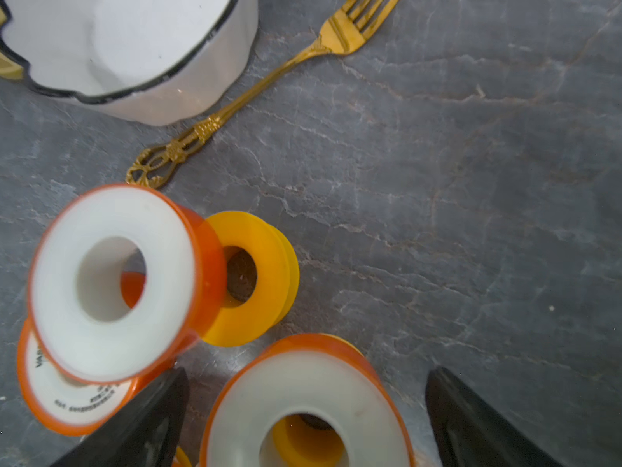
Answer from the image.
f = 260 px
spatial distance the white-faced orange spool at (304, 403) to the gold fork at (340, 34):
17.6 centimetres
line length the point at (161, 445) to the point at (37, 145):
20.3 centimetres
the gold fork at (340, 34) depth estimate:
15.2 centimetres
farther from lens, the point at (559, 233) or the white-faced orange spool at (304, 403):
the point at (559, 233)
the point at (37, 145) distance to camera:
17.3 centimetres
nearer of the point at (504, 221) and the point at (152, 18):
the point at (504, 221)
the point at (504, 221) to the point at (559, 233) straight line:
2.5 centimetres
